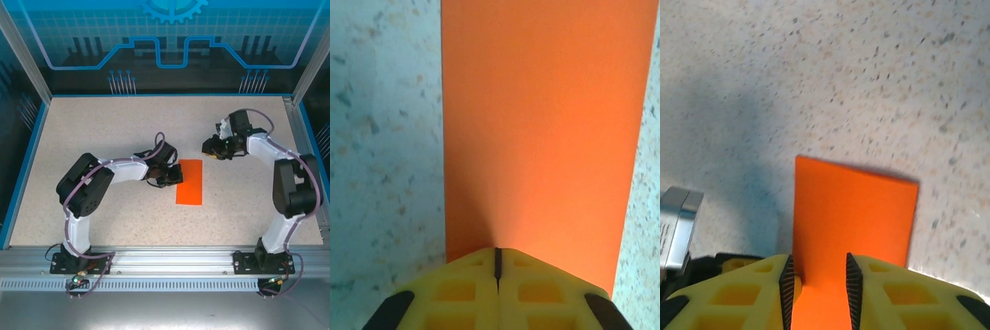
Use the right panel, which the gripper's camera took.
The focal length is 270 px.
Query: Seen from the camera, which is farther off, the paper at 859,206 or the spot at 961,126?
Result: paper at 859,206
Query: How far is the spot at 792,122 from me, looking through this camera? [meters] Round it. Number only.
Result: 0.21
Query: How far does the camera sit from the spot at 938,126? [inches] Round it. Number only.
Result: 6
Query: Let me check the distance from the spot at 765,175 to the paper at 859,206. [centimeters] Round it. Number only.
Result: 10
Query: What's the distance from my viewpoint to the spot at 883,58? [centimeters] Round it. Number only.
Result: 16
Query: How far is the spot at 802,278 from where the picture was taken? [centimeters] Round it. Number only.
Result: 23
